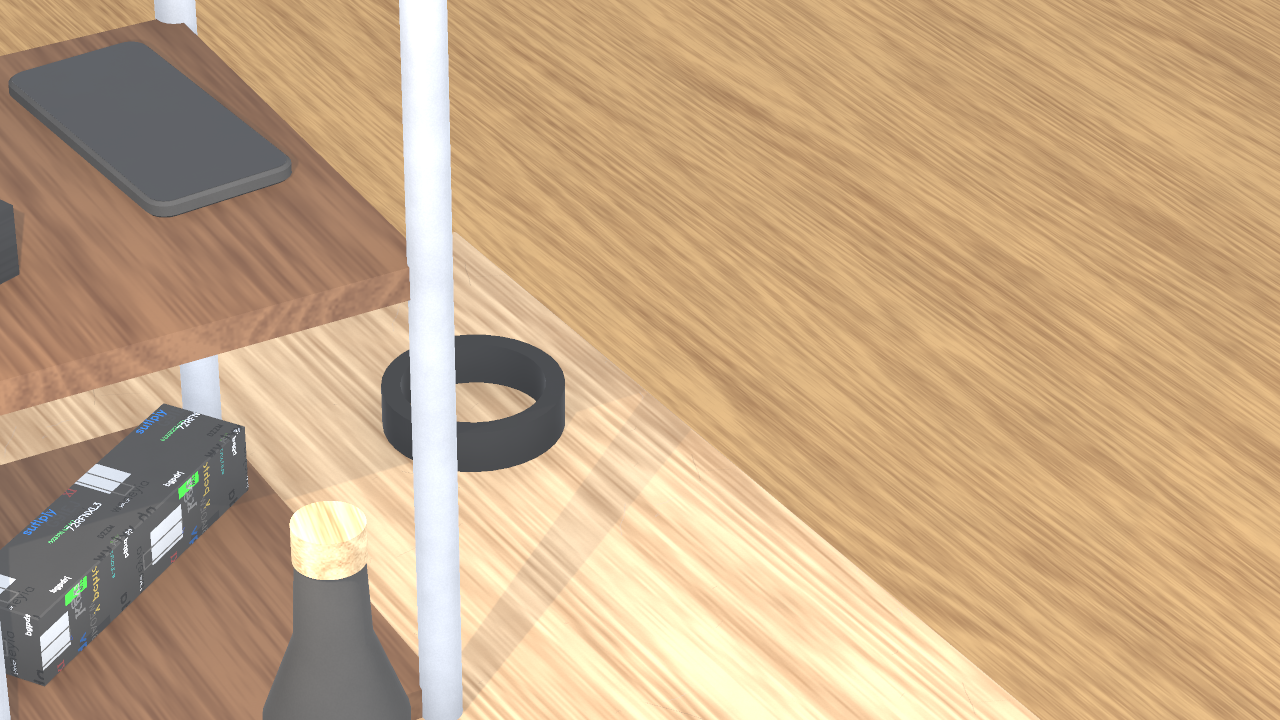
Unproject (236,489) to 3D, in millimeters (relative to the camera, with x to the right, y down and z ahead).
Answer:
(-201, 65, 1789)

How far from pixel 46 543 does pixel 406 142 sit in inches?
12.33

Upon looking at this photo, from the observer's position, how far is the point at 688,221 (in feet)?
11.14

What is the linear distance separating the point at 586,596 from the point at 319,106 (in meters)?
1.89

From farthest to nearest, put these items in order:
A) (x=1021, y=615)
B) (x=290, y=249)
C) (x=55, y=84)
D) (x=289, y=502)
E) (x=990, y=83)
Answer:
1. (x=990, y=83)
2. (x=1021, y=615)
3. (x=289, y=502)
4. (x=55, y=84)
5. (x=290, y=249)

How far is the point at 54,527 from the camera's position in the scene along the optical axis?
170.4 cm

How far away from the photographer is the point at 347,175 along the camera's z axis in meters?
3.46

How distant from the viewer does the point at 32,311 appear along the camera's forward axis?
1510 mm

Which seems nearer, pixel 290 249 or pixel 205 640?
pixel 290 249

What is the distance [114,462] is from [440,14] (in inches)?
14.87

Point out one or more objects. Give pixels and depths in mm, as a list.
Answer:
- box (114, 536): 1698 mm

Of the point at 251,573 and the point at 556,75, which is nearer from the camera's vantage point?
the point at 251,573

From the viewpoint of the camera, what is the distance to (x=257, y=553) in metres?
1.75

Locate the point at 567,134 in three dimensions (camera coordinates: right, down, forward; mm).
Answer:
(-72, -222, 3538)

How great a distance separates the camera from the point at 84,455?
1827mm

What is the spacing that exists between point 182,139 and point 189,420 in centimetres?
20.9

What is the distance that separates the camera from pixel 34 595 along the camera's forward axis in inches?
65.25

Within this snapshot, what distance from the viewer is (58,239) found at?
156.1 cm
